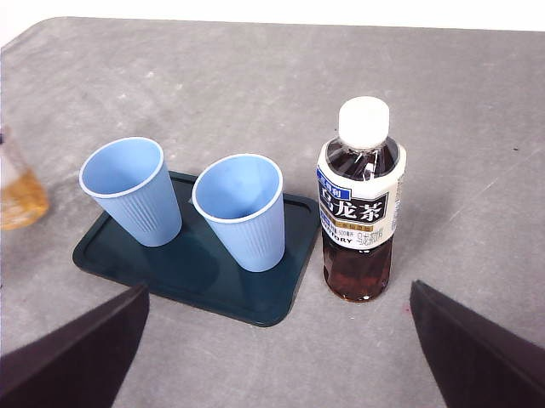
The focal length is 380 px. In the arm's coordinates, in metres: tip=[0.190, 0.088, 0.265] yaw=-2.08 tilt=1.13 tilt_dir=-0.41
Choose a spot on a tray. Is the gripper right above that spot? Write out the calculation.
Tray: pixel (154, 264)
Where the gripper would land: below the image
Offset right in the image: about -0.184 m
Offset up in the image: about 0.179 m
Image right, in the arm's axes = (cos(yaw), sin(yaw)) = (cos(-2.08), sin(-2.08)) = (-0.487, -0.873)
Image up, in the arm's axes = (-sin(yaw), cos(yaw)) = (0.873, -0.487)
Move = offset right * image right + offset up * image up = -0.184 * (-0.487, -0.873) + 0.179 * (0.873, -0.487) = (0.246, 0.073) m
Goal = tip + move = (0.190, 0.088) + (0.246, 0.073) = (0.436, 0.161) m
Distance to move = sqrt(0.246^2 + 0.073^2) = 0.257 m
Lined up (within 0.02 m)? 0.257 >= 0.02, so no
